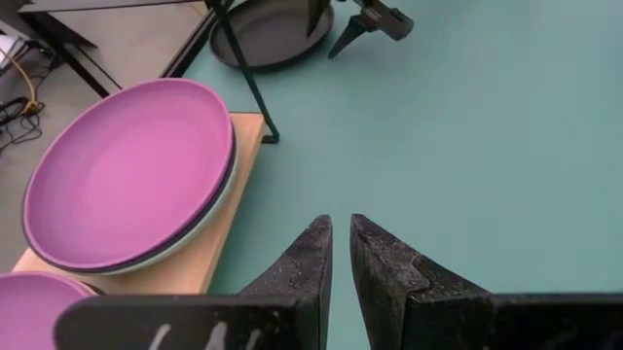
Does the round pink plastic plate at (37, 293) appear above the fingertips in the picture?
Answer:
no
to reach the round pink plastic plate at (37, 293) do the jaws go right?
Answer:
no
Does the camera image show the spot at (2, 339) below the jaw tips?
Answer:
yes
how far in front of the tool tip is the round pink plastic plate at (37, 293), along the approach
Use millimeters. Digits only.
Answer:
92
